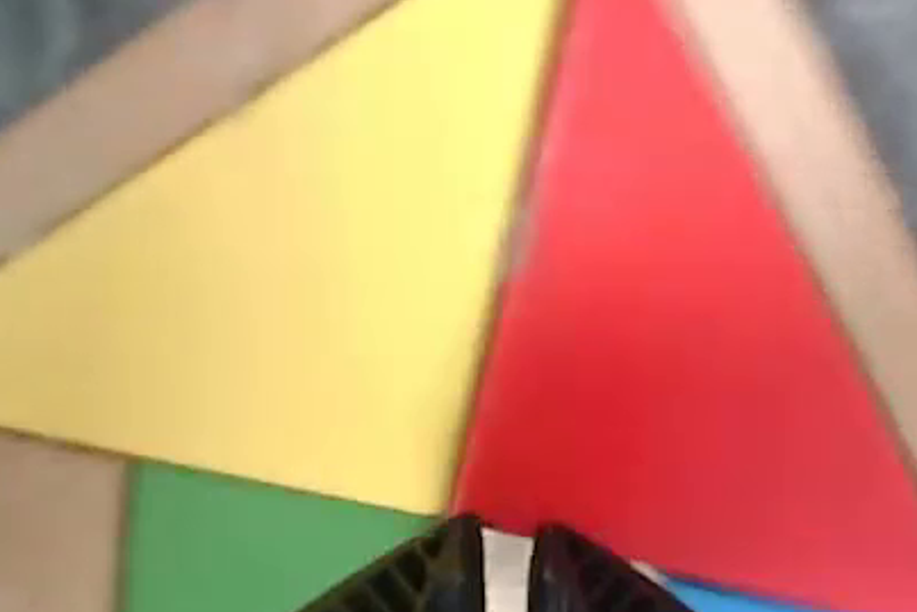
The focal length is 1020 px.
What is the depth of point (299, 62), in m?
0.099
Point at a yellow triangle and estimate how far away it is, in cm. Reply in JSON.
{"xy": [262, 310], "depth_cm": 11.0}
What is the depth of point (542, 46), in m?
0.098
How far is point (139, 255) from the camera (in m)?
0.107
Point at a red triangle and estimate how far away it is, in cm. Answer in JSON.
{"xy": [679, 408], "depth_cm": 11.6}
